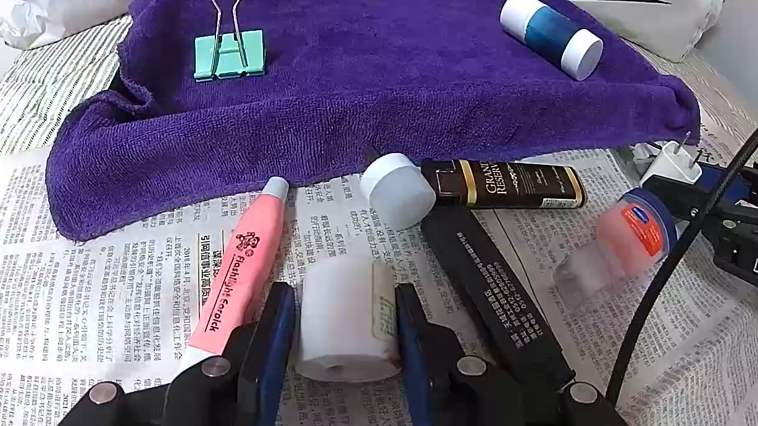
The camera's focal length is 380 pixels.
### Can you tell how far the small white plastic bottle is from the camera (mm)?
It's 97 mm away.

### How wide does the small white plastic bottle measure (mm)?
26 mm wide.

